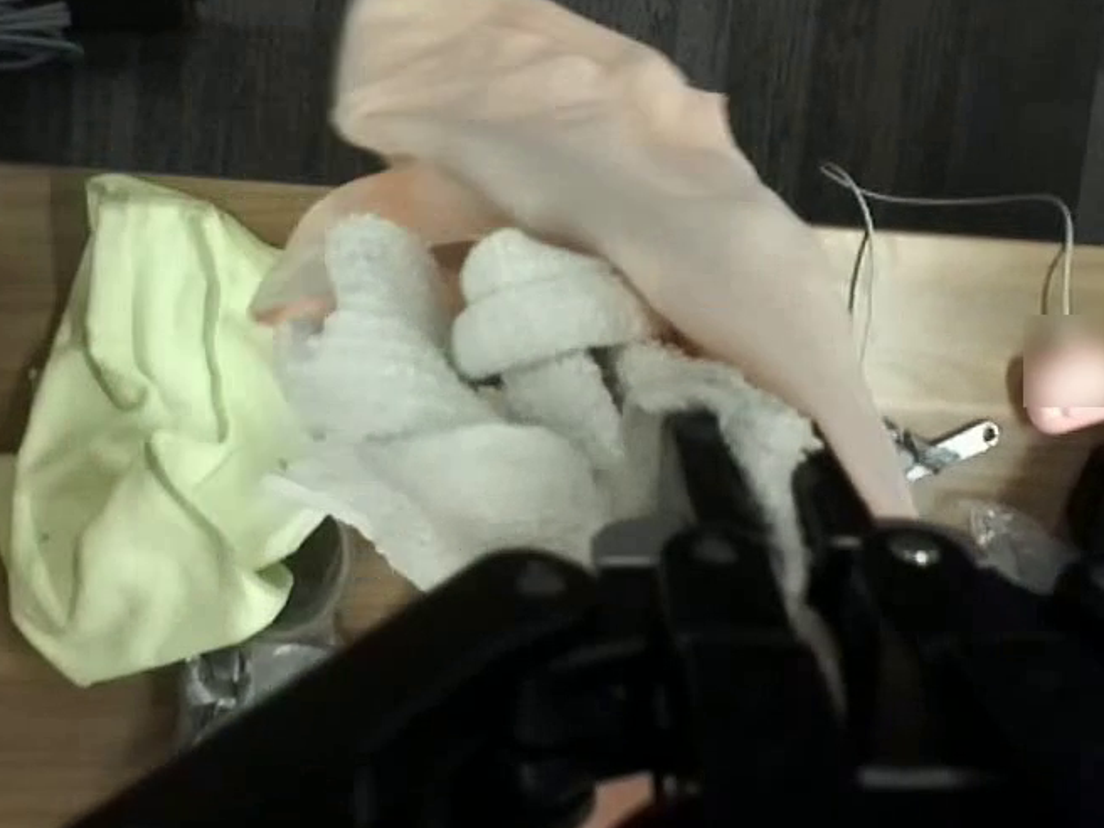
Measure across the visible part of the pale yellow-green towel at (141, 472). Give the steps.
Actual size ≈ 26.1 cm
Edges: (93, 179), (173, 661)
Size in the image = √((173 - 93)² + (661 - 179)²) = 489 px
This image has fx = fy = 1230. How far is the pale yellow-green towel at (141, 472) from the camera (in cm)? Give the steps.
Depth = focal length × actual size / size in the image = 1230 × 26.1 / 489 = 65.7 cm
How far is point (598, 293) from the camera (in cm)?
18.3
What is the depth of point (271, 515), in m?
0.652
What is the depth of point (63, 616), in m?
0.648
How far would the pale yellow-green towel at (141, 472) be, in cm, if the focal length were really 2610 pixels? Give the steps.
Depth = focal length × actual size / size in the image = 2610 × 26.1 / 489 = 139.3 cm
